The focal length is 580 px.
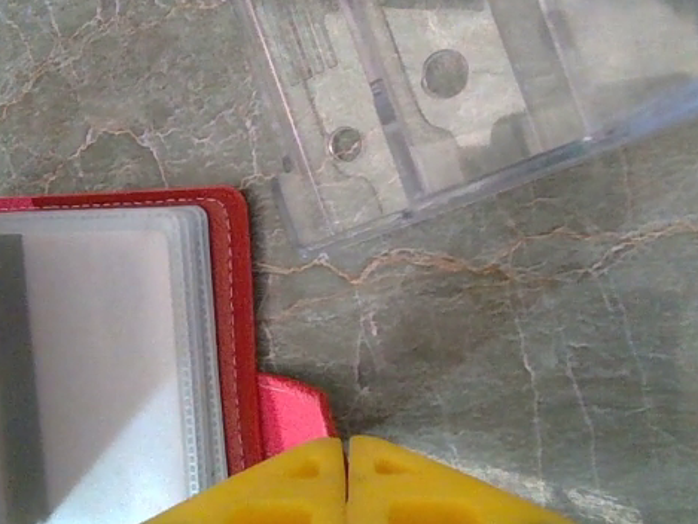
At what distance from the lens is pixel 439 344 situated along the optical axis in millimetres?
118

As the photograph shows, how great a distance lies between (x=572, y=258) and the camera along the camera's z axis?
0.11 metres

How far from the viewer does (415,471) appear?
0.08m

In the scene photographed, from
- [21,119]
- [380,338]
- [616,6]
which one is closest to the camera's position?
[616,6]

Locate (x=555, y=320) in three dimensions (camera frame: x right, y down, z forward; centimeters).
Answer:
(3.9, 1.1, 11.0)

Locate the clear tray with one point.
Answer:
(490, 58)

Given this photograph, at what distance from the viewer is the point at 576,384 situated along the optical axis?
11.1 centimetres

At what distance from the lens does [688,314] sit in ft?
0.34

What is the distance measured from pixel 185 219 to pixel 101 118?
0.138 feet

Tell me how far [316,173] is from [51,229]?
5.7cm

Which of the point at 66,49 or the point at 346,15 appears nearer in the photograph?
the point at 346,15

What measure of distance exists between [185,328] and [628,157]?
3.53 inches

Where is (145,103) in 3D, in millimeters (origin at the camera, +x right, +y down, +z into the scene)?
(-47, -36, 131)

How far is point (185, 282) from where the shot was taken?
0.379ft

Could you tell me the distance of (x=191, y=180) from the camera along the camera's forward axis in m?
0.13

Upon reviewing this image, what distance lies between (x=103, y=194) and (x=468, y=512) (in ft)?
0.34

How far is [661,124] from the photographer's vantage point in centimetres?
10.0

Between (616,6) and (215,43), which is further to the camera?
(215,43)
